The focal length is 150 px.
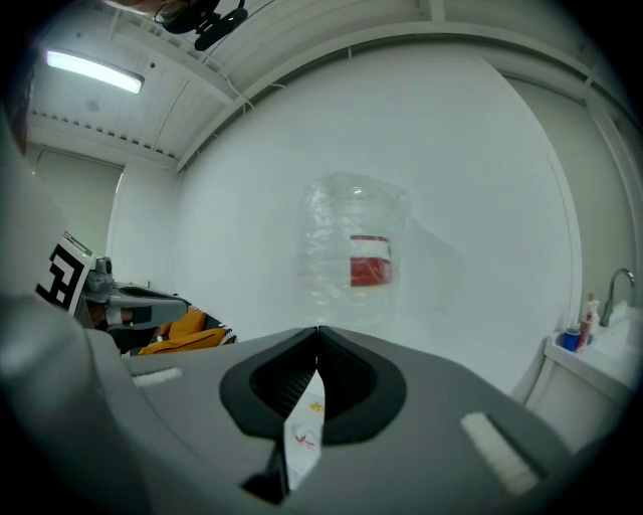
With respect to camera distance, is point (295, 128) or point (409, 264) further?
point (295, 128)

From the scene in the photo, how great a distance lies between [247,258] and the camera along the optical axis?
0.925m

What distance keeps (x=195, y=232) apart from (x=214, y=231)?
1.657 ft

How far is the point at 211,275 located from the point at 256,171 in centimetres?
93.3

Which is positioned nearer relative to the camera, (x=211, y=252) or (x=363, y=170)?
(x=363, y=170)

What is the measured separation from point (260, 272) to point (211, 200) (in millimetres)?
1125

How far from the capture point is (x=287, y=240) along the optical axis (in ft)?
2.626

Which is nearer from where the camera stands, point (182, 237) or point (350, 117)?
point (350, 117)

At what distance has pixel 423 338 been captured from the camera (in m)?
0.458

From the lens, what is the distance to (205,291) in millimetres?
1166

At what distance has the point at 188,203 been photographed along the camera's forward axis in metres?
1.723

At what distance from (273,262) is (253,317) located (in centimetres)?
37.4

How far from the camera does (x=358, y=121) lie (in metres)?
0.691

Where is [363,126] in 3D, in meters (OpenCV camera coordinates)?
(0.244, -0.697, 0.673)

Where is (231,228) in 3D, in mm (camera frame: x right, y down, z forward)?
(-667, -185, 1061)

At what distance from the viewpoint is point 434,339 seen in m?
0.441

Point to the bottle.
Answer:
[354,252]

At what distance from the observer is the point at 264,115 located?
1216 mm
